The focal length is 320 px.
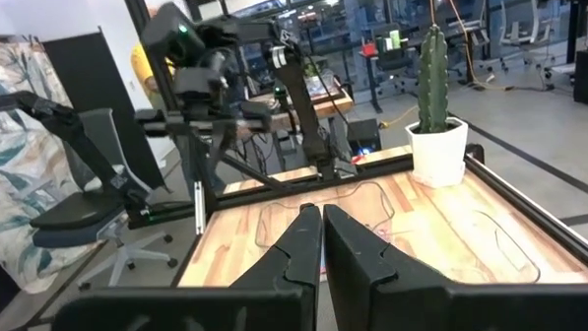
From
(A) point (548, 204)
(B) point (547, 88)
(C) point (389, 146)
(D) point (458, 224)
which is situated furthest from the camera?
(B) point (547, 88)

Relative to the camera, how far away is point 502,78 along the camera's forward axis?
170.35 inches

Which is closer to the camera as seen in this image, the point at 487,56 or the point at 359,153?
the point at 359,153

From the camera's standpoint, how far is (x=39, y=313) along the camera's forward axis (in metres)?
2.101

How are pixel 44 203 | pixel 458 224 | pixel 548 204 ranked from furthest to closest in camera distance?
pixel 44 203 → pixel 548 204 → pixel 458 224

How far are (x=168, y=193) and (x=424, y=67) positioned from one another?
126.47 inches

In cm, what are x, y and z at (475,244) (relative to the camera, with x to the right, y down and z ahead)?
(33.4, 14.6, 58.6)

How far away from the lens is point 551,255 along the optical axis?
1.704 ft

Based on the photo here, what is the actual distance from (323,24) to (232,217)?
4.568m

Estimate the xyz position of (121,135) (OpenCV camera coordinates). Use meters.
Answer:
(-1.722, -0.300, 3.200)

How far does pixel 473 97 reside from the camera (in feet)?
13.063

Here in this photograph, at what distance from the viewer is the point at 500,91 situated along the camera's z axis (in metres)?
3.950

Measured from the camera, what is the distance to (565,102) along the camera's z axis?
3.126 meters

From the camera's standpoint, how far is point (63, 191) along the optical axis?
2630 millimetres

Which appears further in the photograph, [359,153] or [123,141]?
[123,141]

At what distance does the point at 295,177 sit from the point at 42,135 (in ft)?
8.423

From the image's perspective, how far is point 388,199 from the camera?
80.0 centimetres

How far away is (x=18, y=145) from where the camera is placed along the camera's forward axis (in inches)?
94.57

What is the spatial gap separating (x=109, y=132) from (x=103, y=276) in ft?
3.413

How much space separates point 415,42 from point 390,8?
91.7 cm

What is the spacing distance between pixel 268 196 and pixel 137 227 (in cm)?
43.1

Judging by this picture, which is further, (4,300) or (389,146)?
(389,146)

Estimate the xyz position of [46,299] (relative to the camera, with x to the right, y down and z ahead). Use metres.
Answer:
(-1.723, 0.938, 2.225)
